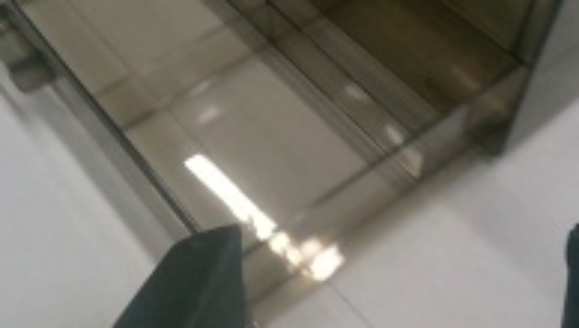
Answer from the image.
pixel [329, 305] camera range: 17.2 cm.
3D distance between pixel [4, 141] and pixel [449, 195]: 13.6 cm.
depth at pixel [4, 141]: 20.8 cm.
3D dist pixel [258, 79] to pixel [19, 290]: 9.7 cm.
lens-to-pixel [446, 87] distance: 20.0 cm.
